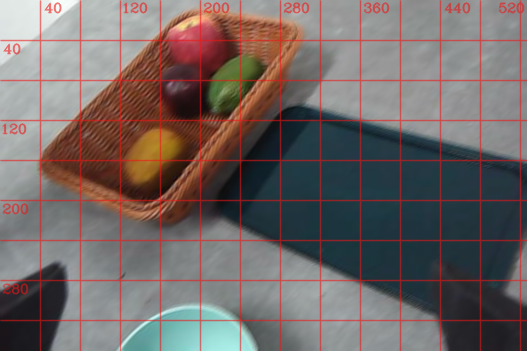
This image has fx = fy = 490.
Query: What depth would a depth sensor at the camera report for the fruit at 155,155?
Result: 50.0 centimeters.
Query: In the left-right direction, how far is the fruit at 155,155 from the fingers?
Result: Left by 9.3 centimeters.
